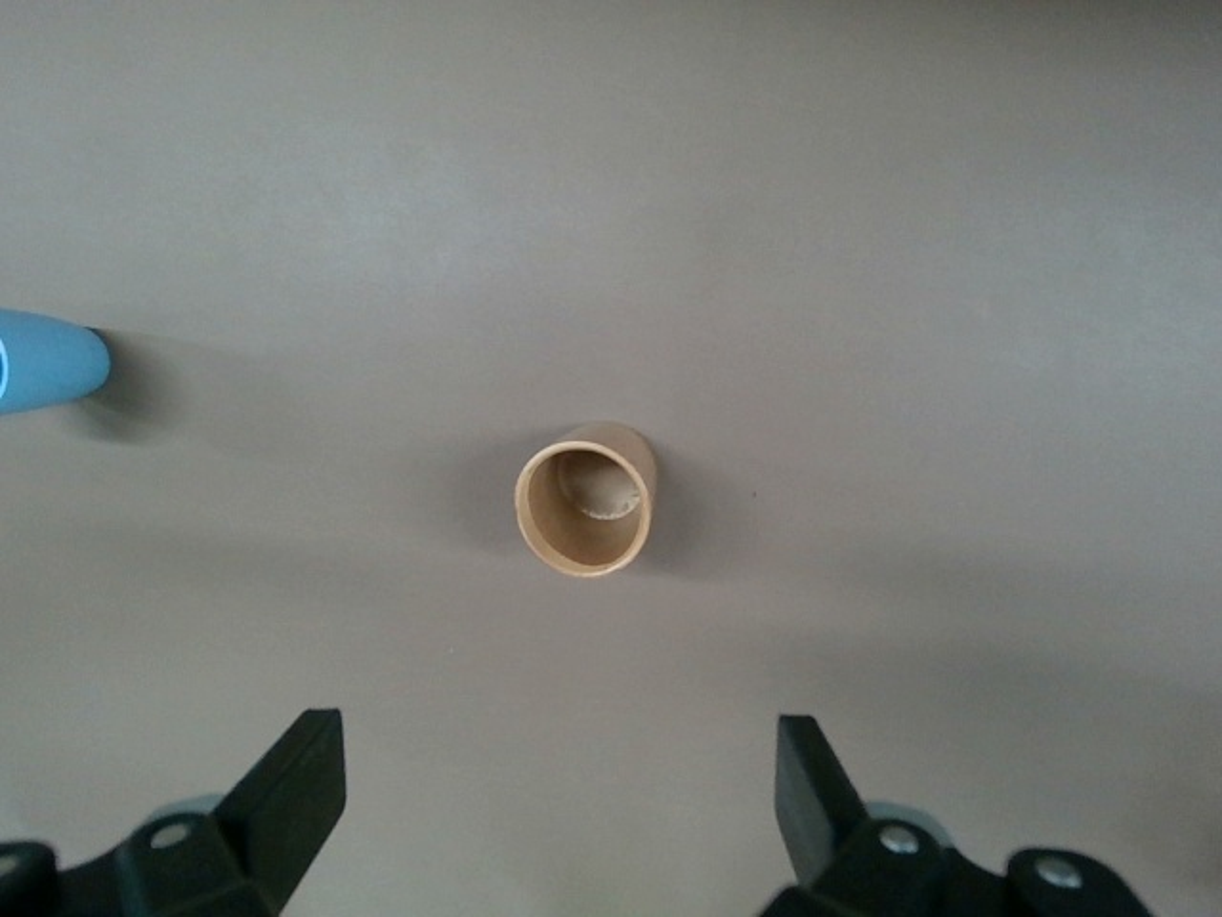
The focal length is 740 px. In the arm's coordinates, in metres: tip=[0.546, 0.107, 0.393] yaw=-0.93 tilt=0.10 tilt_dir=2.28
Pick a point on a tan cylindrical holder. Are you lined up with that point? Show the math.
Tan cylindrical holder: pixel (583, 497)
Going straight down, the gripper lands at: (639, 502)
Error right in the picture ~ -0.047 m
Error up in the picture ~ -0.014 m
Picture right, in the arm's axes = (cos(yaw), sin(yaw)) = (cos(-0.93), sin(-0.93)) = (0.598, -0.802)
Picture up, in the arm's axes = (-sin(yaw), cos(yaw)) = (0.802, 0.598)
Move = error right * picture right + error up * picture up = -0.047 * (0.598, -0.802) + (-0.014) * (0.802, 0.598) = (-0.039, 0.029) m
Target = tip + move = (0.546, 0.107) + (-0.039, 0.029) = (0.507, 0.136) m
Distance to move = sqrt((-0.039)**2 + 0.029**2) = 0.049 m
Lined up (within 0.02 m)? 0.049 >= 0.02, so no
